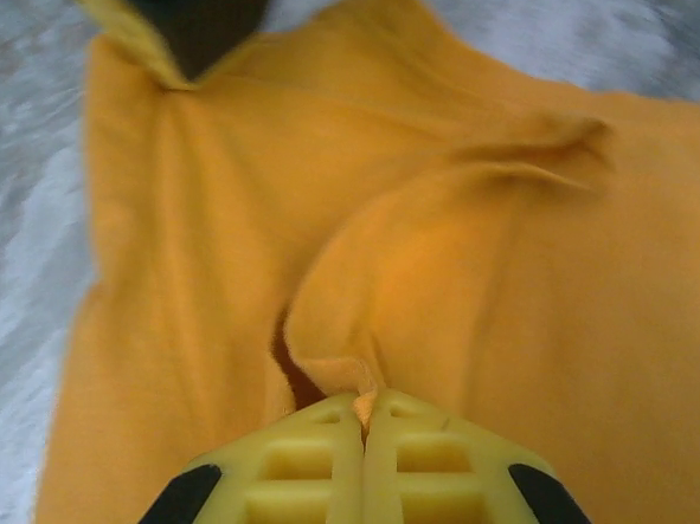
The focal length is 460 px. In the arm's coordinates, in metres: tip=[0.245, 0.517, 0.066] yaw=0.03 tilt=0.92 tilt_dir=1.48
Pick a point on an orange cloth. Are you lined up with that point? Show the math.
Orange cloth: at (488, 240)
Where the gripper would land if lowered straight down: (344, 430)
Offset right in the picture ~ 0.048 m
Offset up in the picture ~ 0.059 m
Picture right, in the arm's axes = (cos(yaw), sin(yaw)) = (cos(0.03), sin(0.03)) = (1.000, 0.030)
Picture up, in the arm's axes = (-sin(yaw), cos(yaw)) = (-0.030, 1.000)
Move = offset right * picture right + offset up * picture up = 0.048 * (1.000, 0.030) + 0.059 * (-0.030, 1.000) = (0.046, 0.060) m
New position = tip + move = (0.245, 0.517) + (0.046, 0.060) = (0.291, 0.577) m
Length of the move = sqrt(0.046**2 + 0.060**2) = 0.076 m
Lined up (within 0.02 m)? 0.076 >= 0.02, so no
